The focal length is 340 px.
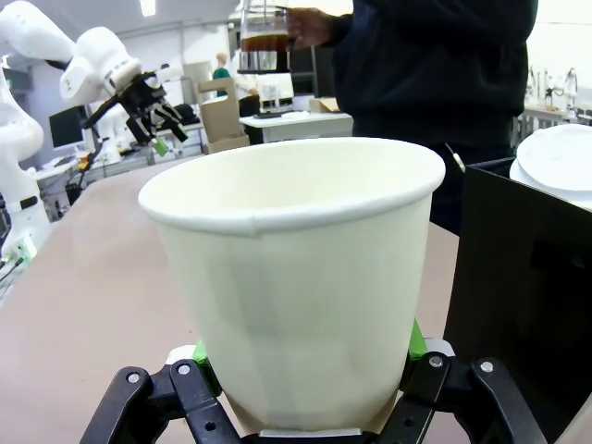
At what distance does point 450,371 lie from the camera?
8.9 centimetres

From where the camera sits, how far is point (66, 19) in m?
3.12

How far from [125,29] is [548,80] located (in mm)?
7308

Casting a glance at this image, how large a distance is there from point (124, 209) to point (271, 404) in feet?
2.12

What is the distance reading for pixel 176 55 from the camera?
5484 millimetres

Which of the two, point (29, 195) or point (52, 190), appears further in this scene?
point (52, 190)

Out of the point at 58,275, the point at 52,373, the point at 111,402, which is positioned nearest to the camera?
the point at 111,402

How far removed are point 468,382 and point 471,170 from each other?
0.354 feet

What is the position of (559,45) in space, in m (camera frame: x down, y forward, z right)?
(-3.098, 3.732, 4.423)

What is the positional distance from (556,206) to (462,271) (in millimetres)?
76

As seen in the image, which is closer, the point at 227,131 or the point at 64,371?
the point at 64,371

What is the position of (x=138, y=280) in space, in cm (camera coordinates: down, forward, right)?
(5.9, 36.3, -18.5)

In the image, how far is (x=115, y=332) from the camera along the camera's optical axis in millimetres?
279

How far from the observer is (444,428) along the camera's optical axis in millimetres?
164

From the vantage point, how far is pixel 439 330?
243 millimetres

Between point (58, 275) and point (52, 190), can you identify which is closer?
point (58, 275)

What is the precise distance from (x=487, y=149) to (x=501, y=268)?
38.9 cm

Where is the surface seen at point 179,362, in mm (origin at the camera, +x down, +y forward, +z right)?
(43, 99, -37)

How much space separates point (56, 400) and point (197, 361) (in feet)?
0.68

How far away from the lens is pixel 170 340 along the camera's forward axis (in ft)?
0.88

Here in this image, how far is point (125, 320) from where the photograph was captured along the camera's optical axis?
0.29 m

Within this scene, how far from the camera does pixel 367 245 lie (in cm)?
6.3

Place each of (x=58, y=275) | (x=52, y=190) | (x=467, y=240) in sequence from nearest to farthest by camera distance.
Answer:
(x=467, y=240) < (x=58, y=275) < (x=52, y=190)
